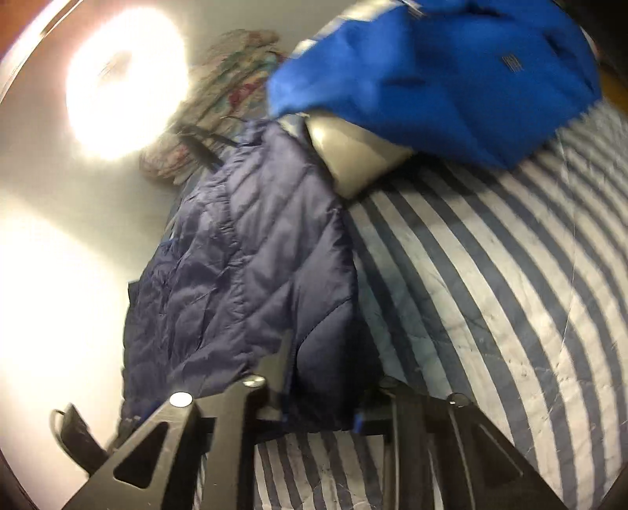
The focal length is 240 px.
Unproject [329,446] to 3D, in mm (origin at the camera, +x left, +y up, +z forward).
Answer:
(-9, -111, 125)

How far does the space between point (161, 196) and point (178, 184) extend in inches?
3.63

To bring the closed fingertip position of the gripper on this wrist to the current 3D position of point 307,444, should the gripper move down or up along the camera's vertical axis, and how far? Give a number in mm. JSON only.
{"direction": "down", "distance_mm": 80}

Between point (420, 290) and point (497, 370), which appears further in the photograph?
point (420, 290)

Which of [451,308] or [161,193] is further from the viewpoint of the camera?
[161,193]

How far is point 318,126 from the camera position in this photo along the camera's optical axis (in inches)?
5.82

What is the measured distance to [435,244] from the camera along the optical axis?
133 millimetres

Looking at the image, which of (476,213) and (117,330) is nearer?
(476,213)

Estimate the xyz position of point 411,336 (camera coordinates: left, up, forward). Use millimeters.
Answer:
(-52, -35, 121)

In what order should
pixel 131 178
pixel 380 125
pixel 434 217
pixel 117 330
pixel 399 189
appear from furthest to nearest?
pixel 131 178 > pixel 117 330 > pixel 399 189 > pixel 434 217 > pixel 380 125

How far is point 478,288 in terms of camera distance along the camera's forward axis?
0.353 ft

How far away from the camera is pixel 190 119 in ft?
2.33

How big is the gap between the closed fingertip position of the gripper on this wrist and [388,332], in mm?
40

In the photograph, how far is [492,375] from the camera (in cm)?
8.6

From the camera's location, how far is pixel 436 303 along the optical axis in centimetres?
12.0

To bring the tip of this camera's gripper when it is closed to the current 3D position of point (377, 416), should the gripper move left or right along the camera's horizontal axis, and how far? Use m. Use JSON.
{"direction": "right", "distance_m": 0.018}

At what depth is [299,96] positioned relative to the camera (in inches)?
5.62

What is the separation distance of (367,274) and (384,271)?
1.2cm

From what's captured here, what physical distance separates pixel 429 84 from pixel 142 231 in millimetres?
915

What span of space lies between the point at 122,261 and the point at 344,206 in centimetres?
73.9

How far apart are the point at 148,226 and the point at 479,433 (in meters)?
0.98

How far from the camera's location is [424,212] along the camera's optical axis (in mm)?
147

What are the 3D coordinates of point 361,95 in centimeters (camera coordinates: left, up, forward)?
(-2.6, 9.9, 10.9)

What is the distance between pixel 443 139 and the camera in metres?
0.10

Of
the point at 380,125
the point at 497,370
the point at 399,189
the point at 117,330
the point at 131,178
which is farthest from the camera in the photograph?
the point at 131,178

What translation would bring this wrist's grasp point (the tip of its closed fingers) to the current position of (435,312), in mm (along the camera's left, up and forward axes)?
(-64, 15, -11)

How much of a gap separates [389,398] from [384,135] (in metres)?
0.13
